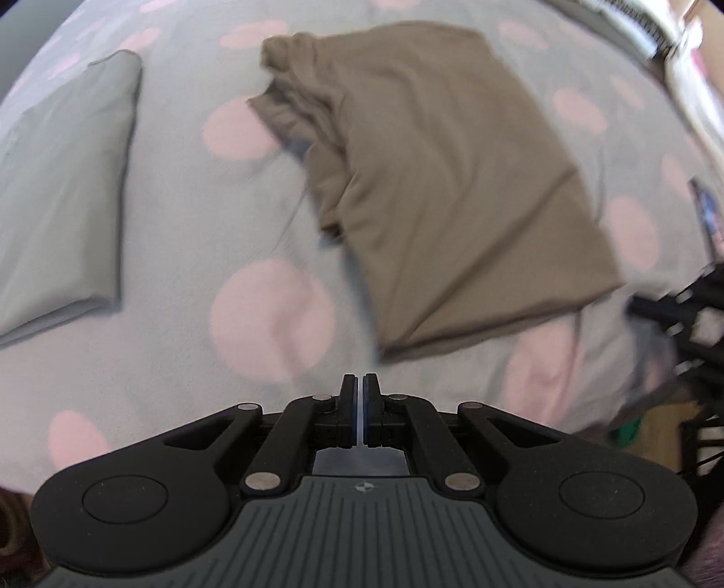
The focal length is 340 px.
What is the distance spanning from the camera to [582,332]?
206 mm

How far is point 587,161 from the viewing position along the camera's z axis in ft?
0.826

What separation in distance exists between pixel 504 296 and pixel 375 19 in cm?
33.0

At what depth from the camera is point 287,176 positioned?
221mm

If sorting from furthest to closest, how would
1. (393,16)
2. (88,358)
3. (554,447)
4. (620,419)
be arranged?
(393,16) > (620,419) > (88,358) > (554,447)

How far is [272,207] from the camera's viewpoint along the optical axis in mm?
215

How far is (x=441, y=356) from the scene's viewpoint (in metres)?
0.197

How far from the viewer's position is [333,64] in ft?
0.771

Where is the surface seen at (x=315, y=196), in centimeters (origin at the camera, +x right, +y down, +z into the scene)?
(-3.0, -6.3, 21.1)

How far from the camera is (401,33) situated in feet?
0.829

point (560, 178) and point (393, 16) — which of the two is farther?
point (393, 16)

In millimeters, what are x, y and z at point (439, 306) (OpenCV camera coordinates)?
(43, 7, 184)

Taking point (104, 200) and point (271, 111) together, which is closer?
point (104, 200)

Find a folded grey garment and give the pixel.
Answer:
(57, 202)

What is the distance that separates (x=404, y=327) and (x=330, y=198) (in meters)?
0.088

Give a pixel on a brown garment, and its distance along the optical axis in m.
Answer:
(452, 179), 0.201 m

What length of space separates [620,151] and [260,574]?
0.421 meters

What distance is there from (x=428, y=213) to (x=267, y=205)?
0.104 meters

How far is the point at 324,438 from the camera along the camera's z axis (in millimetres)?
94
